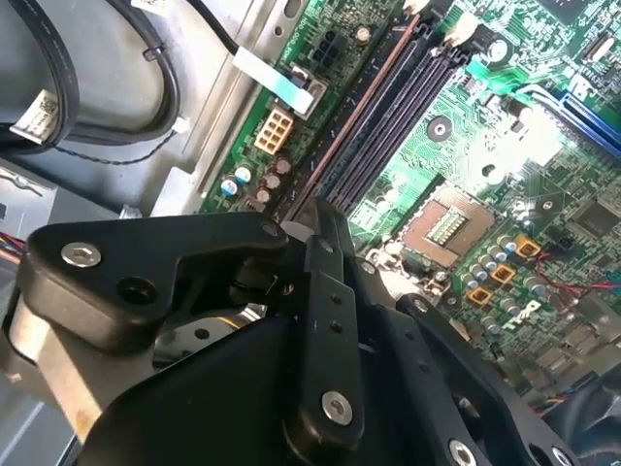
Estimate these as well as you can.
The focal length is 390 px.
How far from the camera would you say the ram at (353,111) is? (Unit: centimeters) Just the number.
14.6
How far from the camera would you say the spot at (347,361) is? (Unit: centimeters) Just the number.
7.3
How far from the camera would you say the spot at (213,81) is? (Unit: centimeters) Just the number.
18.5
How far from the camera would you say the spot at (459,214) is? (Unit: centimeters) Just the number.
20.2
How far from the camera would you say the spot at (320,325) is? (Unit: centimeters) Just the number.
7.9
